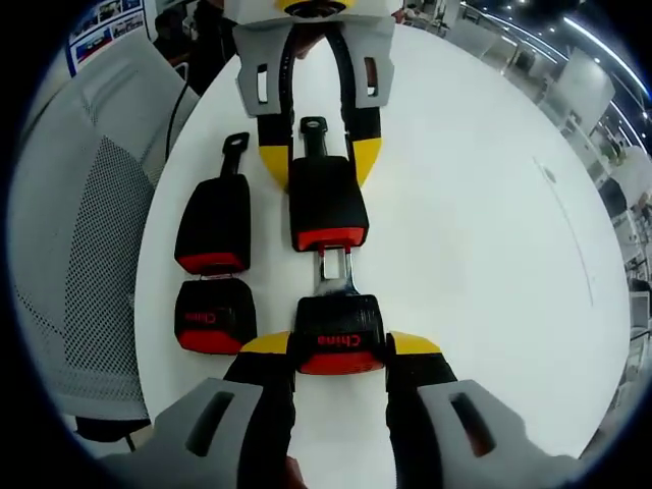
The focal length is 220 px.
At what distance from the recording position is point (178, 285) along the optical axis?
0.14 m

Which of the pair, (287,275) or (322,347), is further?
(287,275)

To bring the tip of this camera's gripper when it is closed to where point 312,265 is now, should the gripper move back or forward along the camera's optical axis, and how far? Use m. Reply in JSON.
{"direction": "forward", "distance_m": 0.028}

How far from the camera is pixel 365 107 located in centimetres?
11.9

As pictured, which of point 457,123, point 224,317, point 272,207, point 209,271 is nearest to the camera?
point 224,317

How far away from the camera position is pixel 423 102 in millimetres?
246

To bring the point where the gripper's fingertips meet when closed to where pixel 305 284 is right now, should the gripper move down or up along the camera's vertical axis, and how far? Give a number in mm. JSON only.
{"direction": "up", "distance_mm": 33}

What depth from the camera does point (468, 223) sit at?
0.587 feet

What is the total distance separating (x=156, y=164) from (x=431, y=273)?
32.3 centimetres

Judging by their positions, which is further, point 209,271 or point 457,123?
point 457,123

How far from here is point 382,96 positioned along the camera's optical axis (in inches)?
4.50

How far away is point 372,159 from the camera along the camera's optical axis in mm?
148

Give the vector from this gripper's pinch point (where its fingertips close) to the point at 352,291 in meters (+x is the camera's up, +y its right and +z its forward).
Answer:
(0.030, 0.010, 0.013)

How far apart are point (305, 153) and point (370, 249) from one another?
10.4 centimetres

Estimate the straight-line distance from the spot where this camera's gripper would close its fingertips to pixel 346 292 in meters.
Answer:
0.03

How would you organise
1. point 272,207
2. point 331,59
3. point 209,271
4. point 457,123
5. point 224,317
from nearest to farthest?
point 224,317 < point 209,271 < point 272,207 < point 457,123 < point 331,59

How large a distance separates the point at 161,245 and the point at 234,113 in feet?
0.60

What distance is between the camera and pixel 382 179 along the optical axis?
18.8 centimetres

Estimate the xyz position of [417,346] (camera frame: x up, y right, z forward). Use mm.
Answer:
(-49, 41, 89)

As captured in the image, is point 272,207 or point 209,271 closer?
point 209,271

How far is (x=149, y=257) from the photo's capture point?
5.61 inches

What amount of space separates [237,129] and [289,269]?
0.17 meters

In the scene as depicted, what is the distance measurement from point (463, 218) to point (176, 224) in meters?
0.27

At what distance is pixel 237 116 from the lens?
0.21 metres

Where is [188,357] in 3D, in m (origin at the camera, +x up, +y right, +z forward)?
(-0.082, -0.103, 0.115)

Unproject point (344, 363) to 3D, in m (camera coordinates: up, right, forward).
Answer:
(-0.065, 0.007, 0.104)

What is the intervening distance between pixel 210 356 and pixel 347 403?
9.9 cm
